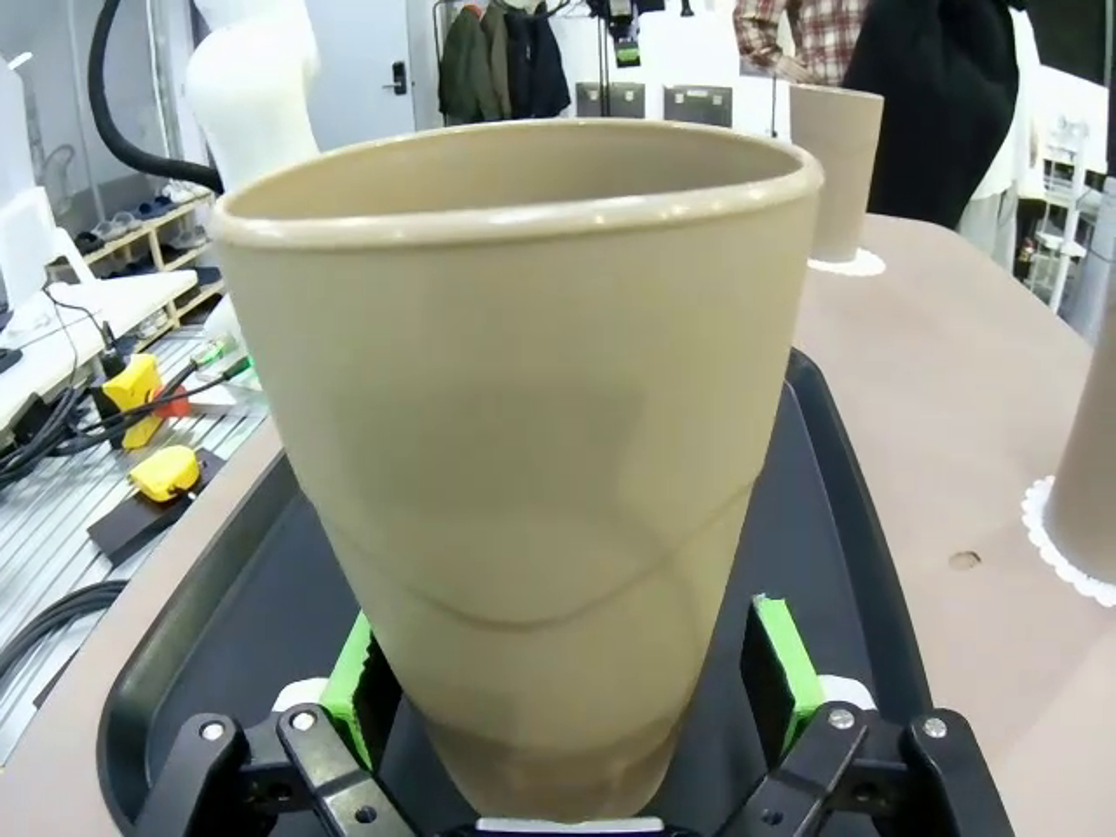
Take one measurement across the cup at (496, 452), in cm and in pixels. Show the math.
Real size ≈ 6.2 cm
Edges: (274, 413), (748, 498)
Size in pixels = √((748 − 274)² + (498 − 413)²) = 482 px
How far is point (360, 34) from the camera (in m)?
3.04
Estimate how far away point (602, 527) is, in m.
0.07
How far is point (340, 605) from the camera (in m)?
0.22
